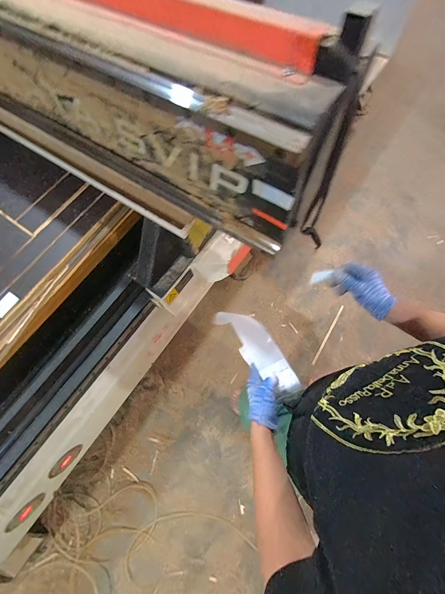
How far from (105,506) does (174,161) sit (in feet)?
4.785

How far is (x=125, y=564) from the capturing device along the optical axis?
3.526 ft

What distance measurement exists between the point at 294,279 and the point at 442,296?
0.772 meters

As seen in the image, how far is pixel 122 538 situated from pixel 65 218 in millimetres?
1326

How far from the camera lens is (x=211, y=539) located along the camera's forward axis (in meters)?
1.104

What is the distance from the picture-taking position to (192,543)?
3.596 ft

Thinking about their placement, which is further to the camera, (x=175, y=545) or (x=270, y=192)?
(x=175, y=545)

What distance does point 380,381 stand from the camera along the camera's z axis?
29.3cm

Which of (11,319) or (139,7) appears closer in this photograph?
(139,7)

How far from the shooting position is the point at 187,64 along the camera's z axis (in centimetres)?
28.0

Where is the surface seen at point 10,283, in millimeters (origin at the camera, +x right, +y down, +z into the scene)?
(-554, -36, 663)

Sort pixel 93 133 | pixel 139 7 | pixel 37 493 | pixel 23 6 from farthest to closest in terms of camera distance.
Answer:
1. pixel 37 493
2. pixel 93 133
3. pixel 23 6
4. pixel 139 7

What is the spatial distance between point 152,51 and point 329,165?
256mm

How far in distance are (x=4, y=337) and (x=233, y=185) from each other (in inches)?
26.57

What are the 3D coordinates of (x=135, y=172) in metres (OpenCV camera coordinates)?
(-0.172, -0.246, 0.501)

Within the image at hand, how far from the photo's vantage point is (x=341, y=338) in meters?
1.303

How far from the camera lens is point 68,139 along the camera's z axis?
0.560 m

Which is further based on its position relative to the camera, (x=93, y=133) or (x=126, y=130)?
(x=93, y=133)

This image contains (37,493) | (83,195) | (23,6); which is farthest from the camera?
(37,493)

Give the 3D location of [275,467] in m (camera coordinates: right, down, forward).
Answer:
(0.085, 0.275, 0.409)

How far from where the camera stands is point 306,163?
0.338 m

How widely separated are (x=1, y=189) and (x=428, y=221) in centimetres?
192.5

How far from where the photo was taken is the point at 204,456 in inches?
46.88
